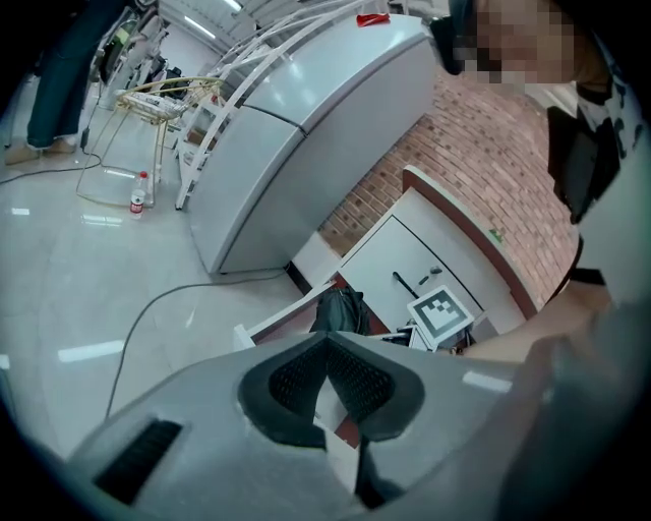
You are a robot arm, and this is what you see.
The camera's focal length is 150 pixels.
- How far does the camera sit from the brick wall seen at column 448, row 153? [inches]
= 26.1
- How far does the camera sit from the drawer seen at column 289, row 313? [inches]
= 12.0
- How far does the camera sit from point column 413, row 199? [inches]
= 12.0
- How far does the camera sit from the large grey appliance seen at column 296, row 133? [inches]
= 14.5
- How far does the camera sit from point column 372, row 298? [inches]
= 13.5
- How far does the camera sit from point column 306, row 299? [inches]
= 13.4
